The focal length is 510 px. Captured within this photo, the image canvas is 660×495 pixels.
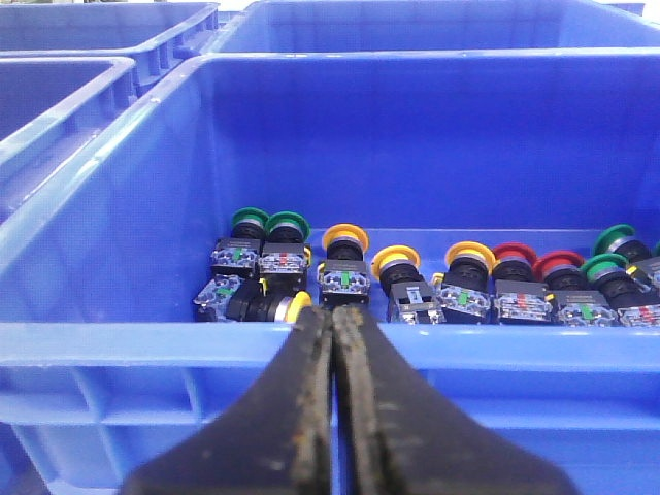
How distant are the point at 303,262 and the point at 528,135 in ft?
0.687

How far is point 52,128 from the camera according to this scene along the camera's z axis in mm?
274

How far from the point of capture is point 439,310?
333 mm

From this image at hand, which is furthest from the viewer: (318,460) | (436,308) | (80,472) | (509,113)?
(509,113)

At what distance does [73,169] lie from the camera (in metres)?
0.220

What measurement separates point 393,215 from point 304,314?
0.351m

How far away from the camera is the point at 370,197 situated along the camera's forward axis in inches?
17.50

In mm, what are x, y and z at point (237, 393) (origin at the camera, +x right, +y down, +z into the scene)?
(-27, 48, 147)

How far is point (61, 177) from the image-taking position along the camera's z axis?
0.697ft

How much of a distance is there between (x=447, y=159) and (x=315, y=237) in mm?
131

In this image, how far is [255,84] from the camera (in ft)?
1.298

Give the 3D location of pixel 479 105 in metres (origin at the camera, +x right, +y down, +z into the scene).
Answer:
(0.117, -0.095, 0.401)

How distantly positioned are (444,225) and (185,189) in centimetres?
23.3

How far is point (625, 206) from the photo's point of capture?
1.451ft

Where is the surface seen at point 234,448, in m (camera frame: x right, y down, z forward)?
(-0.011, 0.026, 0.061)

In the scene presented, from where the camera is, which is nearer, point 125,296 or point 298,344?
point 298,344

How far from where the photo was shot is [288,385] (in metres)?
0.079

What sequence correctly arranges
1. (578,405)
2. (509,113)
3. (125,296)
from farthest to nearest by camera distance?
(509,113) > (125,296) > (578,405)

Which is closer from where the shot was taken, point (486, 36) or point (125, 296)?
point (125, 296)

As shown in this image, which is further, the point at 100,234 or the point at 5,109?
the point at 5,109

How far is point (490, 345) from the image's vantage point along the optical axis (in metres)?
0.133

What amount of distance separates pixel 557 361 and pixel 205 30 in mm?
561

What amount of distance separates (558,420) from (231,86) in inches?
13.03
